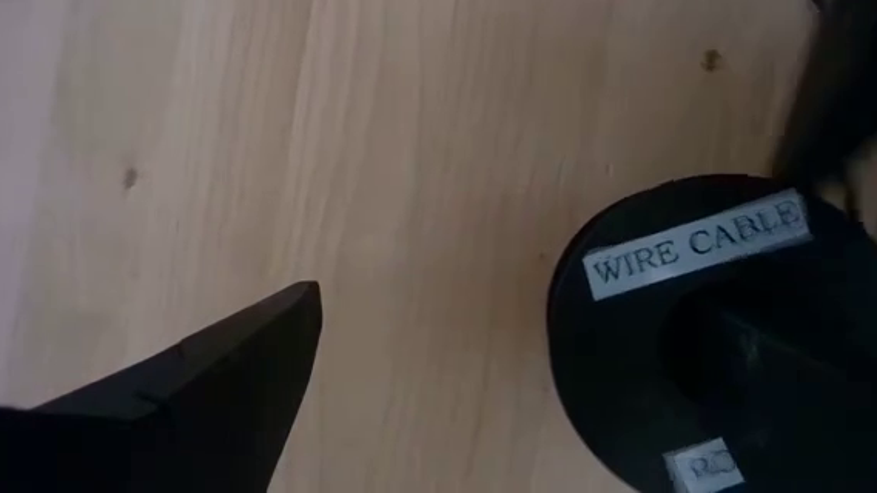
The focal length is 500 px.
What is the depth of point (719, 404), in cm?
9.2
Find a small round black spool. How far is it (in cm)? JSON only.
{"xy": [823, 287], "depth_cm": 9.4}
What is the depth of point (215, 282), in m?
0.151
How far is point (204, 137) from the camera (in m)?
0.154
